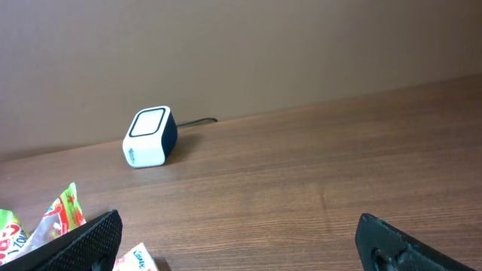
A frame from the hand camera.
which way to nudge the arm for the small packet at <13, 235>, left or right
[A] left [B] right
A
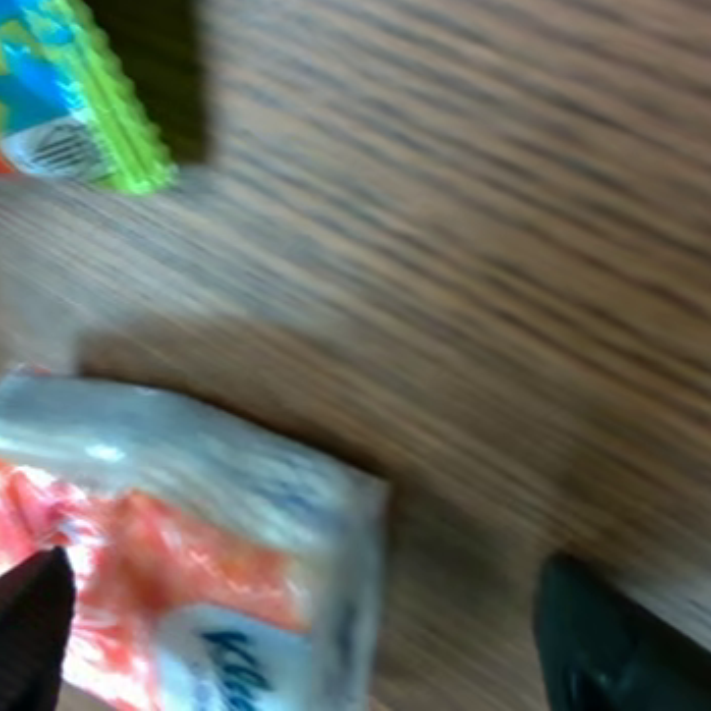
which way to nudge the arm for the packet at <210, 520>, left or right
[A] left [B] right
A
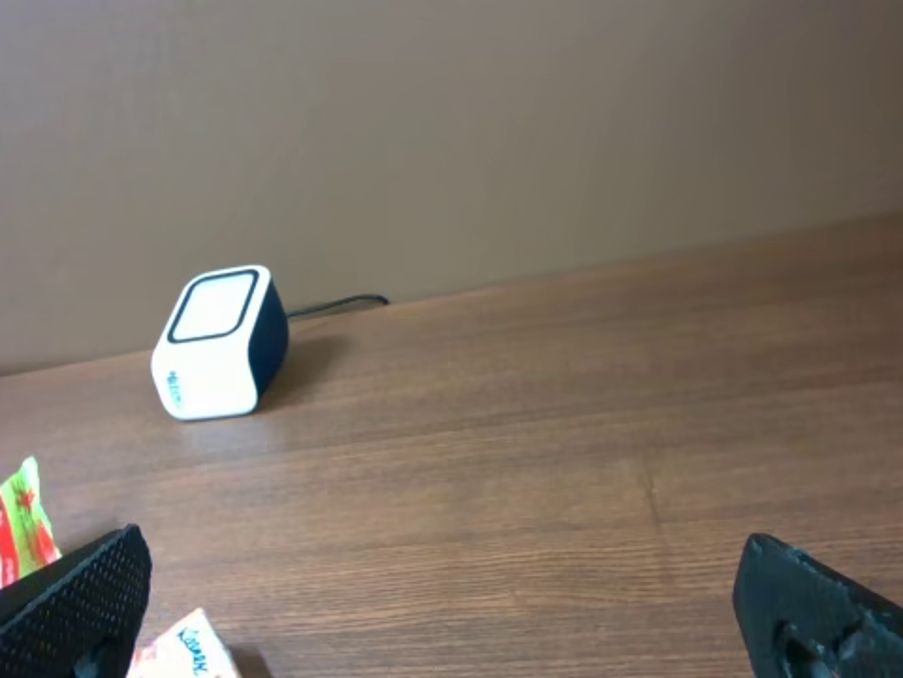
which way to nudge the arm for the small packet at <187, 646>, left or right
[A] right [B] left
B
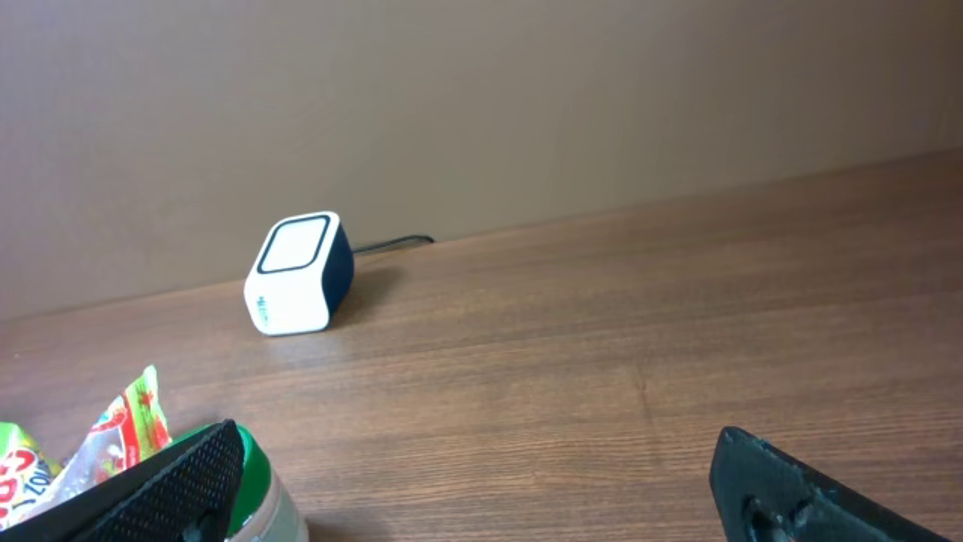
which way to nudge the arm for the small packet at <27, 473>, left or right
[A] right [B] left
B
